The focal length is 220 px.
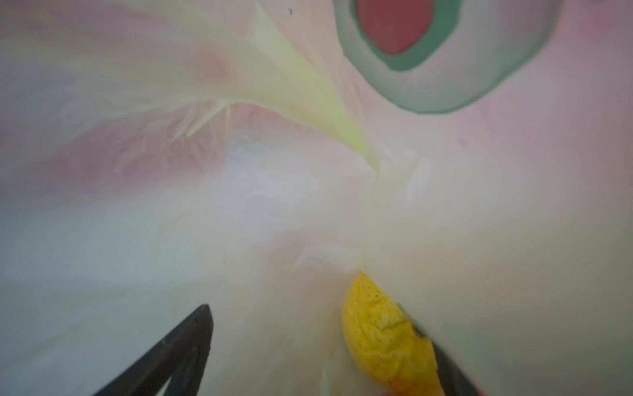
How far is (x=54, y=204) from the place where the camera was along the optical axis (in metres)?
0.196

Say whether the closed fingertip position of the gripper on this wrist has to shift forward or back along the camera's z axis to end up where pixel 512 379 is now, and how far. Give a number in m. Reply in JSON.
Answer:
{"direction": "back", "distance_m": 0.035}

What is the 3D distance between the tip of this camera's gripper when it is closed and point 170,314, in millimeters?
117

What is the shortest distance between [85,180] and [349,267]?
26.5 centimetres

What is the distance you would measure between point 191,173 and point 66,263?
0.115 meters

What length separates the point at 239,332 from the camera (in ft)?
0.482

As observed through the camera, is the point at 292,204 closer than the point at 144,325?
No

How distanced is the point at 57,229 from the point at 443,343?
1.029ft

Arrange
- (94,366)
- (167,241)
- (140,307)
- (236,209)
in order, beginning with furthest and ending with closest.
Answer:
1. (236,209)
2. (167,241)
3. (140,307)
4. (94,366)

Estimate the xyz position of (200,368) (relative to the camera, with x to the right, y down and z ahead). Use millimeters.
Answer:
(-47, 66, 89)

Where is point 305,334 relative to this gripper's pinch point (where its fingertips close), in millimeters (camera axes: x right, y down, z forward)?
(-9, 40, 56)

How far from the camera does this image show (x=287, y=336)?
14.9 cm

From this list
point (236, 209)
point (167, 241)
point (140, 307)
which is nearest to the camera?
point (140, 307)

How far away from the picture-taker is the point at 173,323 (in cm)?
14.6

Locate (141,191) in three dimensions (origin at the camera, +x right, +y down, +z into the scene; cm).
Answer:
(-17.4, 0.0, 21.9)

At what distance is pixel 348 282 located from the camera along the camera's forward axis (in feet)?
0.590

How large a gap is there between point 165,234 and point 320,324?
0.486 ft

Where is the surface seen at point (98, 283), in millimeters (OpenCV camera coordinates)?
(-156, 61, 158)

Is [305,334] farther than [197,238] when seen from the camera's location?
No

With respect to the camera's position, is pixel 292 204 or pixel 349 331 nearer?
pixel 349 331

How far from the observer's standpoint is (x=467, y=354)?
7.5 centimetres

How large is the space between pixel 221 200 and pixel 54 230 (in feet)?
0.420

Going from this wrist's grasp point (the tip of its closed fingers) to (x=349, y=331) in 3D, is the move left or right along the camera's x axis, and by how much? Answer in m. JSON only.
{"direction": "right", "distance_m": 0.020}

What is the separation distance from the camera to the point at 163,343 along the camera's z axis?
7.5 centimetres

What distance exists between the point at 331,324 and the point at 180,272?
120 mm

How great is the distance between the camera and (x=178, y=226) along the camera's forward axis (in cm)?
19.8

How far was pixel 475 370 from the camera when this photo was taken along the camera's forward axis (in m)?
0.072
